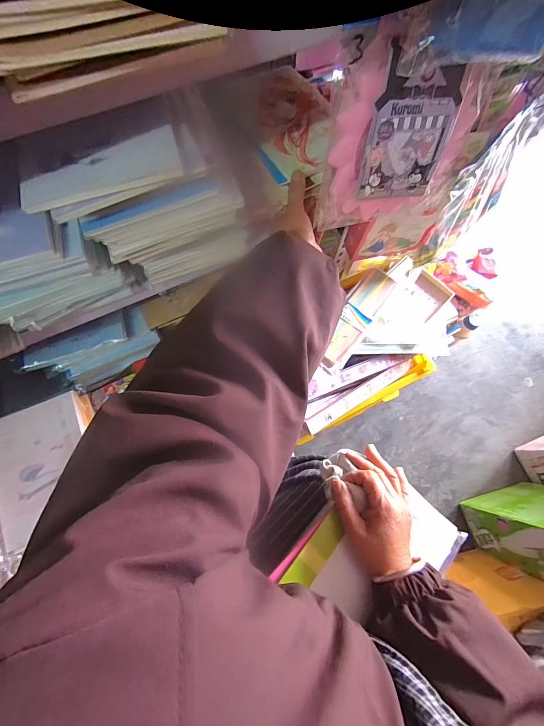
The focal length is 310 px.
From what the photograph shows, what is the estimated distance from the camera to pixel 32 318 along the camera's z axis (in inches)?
14.73

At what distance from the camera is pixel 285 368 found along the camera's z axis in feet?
0.96

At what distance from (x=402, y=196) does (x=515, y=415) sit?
0.81 m

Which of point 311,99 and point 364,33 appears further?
point 311,99

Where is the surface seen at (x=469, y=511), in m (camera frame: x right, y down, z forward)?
(0.500, 0.376, 0.790)

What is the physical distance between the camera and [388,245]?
0.54 m

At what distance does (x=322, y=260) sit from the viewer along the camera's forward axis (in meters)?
0.33

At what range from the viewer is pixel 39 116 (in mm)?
258

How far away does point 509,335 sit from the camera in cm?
96.0

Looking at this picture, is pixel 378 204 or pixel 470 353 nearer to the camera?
pixel 378 204

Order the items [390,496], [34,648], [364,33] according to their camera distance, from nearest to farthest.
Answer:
1. [34,648]
2. [364,33]
3. [390,496]

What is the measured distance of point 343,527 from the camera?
1.223 feet

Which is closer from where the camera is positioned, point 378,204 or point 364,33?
point 364,33

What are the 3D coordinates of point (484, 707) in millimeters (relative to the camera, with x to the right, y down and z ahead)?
(172, 279, 253)

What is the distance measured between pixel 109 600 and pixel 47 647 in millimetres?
22

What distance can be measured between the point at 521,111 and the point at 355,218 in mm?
230

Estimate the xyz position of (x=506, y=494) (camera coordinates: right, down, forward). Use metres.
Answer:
(0.600, 0.335, 0.799)

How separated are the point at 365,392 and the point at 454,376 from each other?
55.4 cm

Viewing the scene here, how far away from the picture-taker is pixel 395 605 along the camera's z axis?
0.32m

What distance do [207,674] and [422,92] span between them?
0.46 metres

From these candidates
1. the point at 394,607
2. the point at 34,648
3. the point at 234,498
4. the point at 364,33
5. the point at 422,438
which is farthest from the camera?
the point at 422,438

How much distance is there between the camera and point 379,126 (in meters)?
0.32

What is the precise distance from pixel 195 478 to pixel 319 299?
0.690 ft
